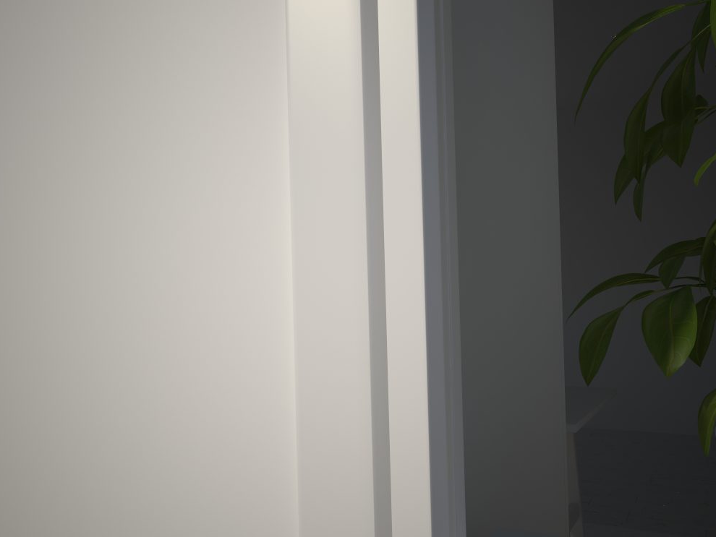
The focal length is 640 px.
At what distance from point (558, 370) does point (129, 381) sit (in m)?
0.68

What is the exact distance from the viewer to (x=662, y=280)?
1.22ft

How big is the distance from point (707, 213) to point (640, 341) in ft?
3.43

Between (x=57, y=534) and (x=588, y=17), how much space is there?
3.84 meters

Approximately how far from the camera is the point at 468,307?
0.59m

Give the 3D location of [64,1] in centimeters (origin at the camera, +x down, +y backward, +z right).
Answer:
(-16, -40, -18)

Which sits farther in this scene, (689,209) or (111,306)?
(689,209)

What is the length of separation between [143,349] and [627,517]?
10.2ft

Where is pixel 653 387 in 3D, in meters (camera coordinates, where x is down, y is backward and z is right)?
(0.90, -4.78, 2.23)

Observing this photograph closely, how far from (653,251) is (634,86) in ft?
4.02

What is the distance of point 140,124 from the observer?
0.37 m

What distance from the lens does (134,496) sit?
0.36 m

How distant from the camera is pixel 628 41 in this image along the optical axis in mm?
3937

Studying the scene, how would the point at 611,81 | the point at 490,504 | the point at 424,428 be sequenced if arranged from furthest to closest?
the point at 611,81 > the point at 490,504 > the point at 424,428

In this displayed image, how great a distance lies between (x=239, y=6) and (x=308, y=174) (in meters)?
0.10

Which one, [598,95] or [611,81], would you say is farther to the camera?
[598,95]

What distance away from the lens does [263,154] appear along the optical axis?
1.06 ft

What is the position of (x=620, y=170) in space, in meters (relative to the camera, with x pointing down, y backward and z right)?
(-0.07, -0.48, 0.20)

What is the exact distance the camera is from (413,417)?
27 centimetres

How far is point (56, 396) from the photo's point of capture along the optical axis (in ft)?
1.30

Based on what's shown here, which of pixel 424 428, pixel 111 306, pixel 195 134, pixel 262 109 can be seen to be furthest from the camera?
pixel 111 306

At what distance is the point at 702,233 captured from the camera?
4663 millimetres

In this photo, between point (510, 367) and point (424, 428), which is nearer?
point (424, 428)
